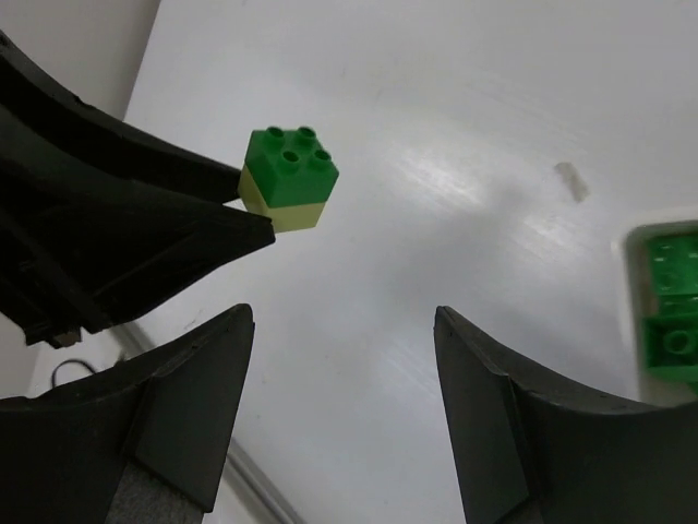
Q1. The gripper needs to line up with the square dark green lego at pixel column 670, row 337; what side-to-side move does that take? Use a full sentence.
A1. Taken left-right from the claw, the square dark green lego at pixel column 670, row 337 is located 17.5 cm to the right.

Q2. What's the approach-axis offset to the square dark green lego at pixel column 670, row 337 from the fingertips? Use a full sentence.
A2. In the gripper's forward direction, the gap from the tips to the square dark green lego at pixel column 670, row 337 measures 3.5 cm.

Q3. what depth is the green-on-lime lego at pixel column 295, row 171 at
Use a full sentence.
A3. In camera coordinates, the green-on-lime lego at pixel column 295, row 171 has a depth of 18.5 cm.

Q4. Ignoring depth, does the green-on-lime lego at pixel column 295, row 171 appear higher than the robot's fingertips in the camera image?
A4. Yes.

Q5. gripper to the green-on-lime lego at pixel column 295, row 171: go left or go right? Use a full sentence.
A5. The green-on-lime lego at pixel column 295, row 171 is positioned to the gripper's left.

